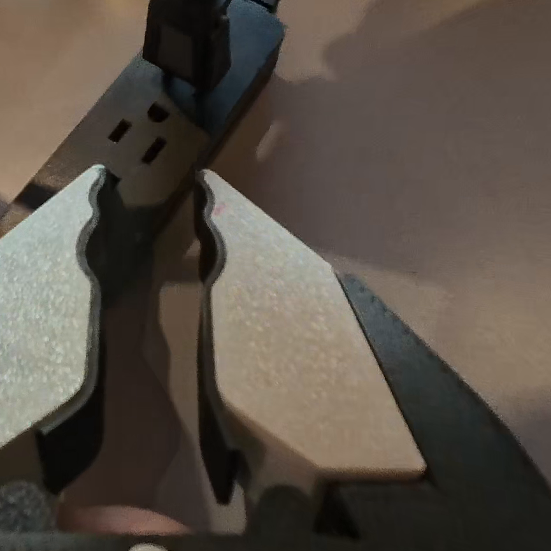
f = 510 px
Measured from the camera, pixel (x=418, y=95) is 20.7 cm away.
When pixel (x=515, y=46) and pixel (x=300, y=216) are compared by camera distance, the farther is pixel (x=515, y=46).
From the lens, pixel (x=167, y=177) is about 15.2 cm away.
In this image, the depth of pixel (x=155, y=4) is roughly 12.5 cm.
From where the picture was taken, pixel (x=224, y=425) is about 7.4 cm away.
